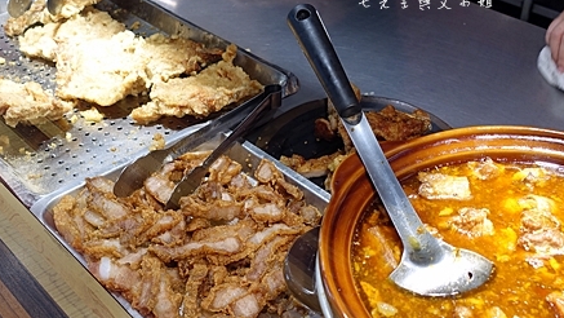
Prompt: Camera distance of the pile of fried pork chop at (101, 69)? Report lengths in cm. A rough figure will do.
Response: 123 centimeters.

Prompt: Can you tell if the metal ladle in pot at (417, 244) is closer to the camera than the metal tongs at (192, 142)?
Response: Yes.

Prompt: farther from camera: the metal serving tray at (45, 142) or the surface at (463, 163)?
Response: The metal serving tray at (45, 142).

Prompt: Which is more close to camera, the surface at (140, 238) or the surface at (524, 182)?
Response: The surface at (524, 182).

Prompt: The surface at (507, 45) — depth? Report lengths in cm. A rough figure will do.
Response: 133 centimeters.

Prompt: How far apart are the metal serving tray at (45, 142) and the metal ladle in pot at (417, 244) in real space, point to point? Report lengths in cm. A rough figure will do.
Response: 56 centimeters.

